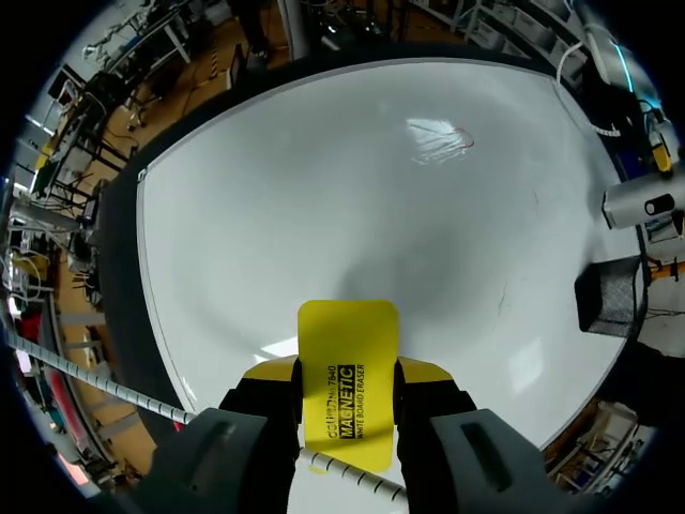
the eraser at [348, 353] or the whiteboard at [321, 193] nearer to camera the eraser
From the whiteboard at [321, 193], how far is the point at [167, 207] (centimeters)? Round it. 18 centimeters
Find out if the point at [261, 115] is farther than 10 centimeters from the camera yes
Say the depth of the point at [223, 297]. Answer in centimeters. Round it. 18 centimeters
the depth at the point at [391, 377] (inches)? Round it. 4 inches
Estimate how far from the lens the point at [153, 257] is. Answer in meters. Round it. 0.18 meters
